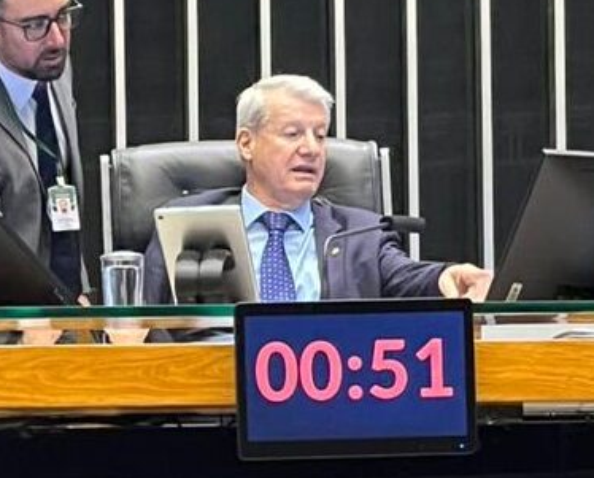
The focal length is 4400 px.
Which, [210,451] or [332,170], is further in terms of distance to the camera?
[332,170]

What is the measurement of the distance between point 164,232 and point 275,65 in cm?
582

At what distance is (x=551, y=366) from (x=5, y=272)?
0.73m

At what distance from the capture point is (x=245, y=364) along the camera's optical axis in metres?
4.01

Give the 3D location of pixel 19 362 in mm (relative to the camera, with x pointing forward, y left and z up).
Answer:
(4093, 258, -115)

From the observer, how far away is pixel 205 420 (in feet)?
14.4

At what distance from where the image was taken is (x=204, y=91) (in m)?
11.5

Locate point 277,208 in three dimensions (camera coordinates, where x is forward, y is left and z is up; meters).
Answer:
(7.47, 0.03, 0.05)

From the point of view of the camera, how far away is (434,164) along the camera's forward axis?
11658mm

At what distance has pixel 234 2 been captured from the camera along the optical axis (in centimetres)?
1160

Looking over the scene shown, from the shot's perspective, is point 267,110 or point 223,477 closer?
point 223,477

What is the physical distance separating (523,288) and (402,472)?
18.0 inches

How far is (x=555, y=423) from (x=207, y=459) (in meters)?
0.35

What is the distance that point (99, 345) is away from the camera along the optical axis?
4105 millimetres

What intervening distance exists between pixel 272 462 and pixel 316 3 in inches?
284

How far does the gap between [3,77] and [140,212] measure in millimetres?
412

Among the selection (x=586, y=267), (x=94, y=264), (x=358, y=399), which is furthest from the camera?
(x=94, y=264)

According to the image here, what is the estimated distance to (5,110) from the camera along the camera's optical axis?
758 centimetres

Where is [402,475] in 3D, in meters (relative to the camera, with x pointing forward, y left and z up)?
(4.43, -0.11, -0.24)

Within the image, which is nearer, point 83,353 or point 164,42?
point 83,353

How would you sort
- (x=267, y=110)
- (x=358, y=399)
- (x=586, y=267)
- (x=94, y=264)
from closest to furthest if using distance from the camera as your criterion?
(x=358, y=399) < (x=586, y=267) < (x=267, y=110) < (x=94, y=264)

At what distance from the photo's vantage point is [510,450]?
175 inches

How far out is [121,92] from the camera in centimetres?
1149
